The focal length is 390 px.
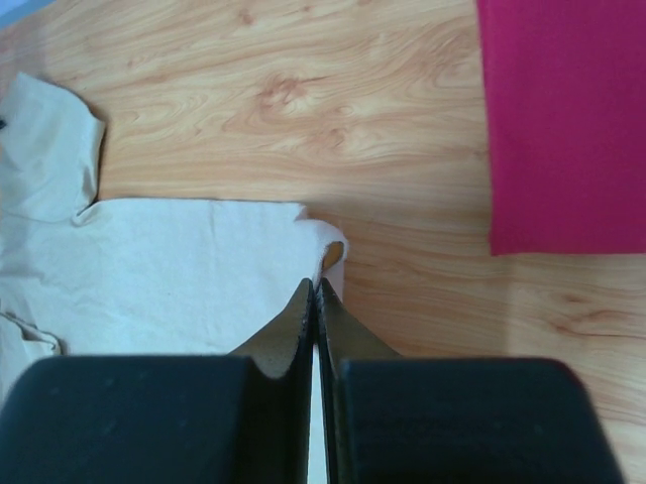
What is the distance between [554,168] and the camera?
16.8 cm

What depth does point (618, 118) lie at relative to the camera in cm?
15.6

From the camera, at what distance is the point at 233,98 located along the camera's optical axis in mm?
299

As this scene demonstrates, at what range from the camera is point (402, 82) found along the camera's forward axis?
227mm

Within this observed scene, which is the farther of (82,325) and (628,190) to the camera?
(82,325)

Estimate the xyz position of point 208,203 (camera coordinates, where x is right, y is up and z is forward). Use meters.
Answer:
(-0.087, 0.029, 0.311)

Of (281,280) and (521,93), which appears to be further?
(281,280)

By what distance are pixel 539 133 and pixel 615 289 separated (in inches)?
3.10

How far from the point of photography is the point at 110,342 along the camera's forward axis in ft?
1.274

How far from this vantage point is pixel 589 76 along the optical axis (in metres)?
0.161

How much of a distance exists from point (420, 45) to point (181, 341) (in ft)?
0.936

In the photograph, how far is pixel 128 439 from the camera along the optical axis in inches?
1.22

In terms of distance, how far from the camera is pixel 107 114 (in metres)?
0.393

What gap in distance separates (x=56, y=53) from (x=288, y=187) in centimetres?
38.0

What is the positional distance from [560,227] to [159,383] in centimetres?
18.1

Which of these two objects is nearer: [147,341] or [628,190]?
[628,190]

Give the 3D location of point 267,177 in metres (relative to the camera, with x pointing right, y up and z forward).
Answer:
(-0.036, 0.045, 0.281)

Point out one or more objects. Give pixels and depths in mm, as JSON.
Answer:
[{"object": "folded crimson t-shirt", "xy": [565, 121], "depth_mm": 165}, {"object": "cloth", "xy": [182, 272], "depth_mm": 330}]
